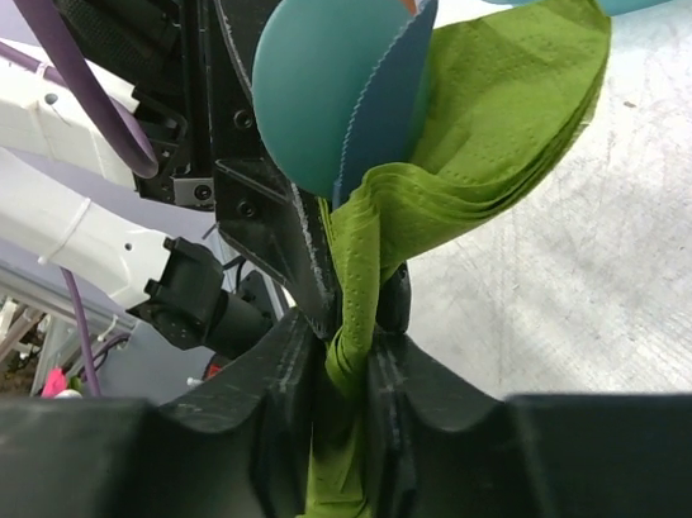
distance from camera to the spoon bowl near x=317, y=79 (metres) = 0.094
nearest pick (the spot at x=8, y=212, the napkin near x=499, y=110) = napkin near x=499, y=110
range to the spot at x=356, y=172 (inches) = 4.1
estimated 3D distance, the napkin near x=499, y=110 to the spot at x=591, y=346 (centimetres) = 26.2
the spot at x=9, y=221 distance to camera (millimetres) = 377
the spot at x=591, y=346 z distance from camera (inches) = 12.4
